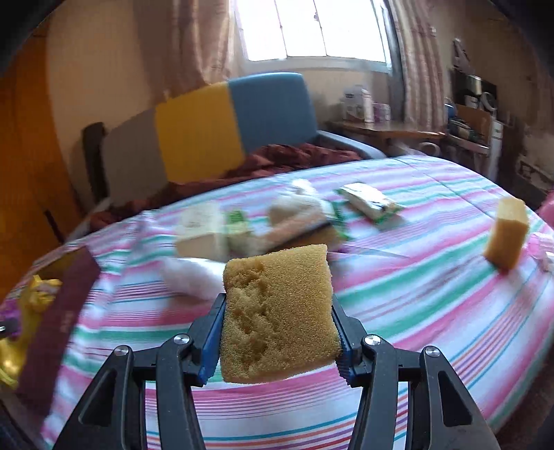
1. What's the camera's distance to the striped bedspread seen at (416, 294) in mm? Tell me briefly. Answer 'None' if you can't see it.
Approximately 161 mm.
